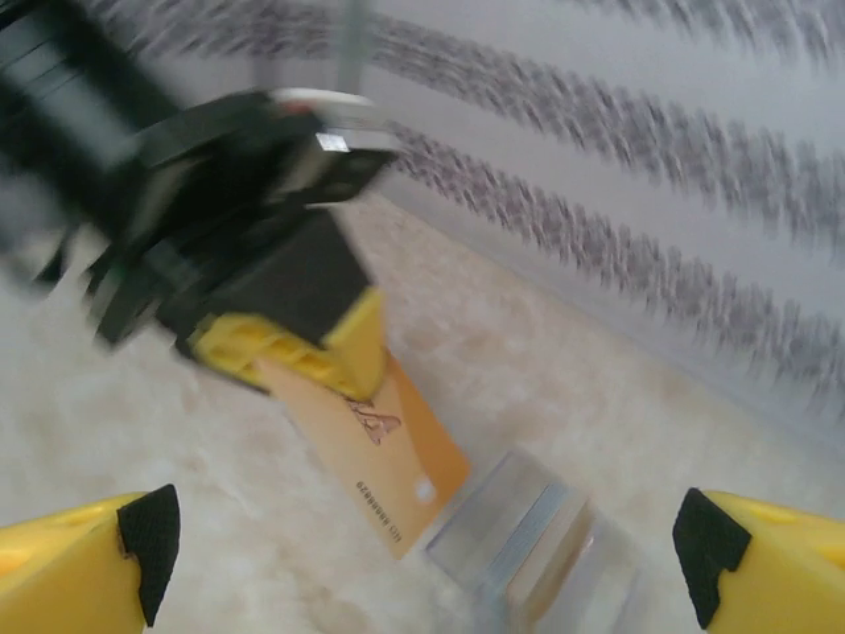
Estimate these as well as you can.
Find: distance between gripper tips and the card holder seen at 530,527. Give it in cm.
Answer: 21.8
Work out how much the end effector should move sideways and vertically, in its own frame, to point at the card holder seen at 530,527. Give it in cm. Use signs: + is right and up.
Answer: [6.0, -15.5]
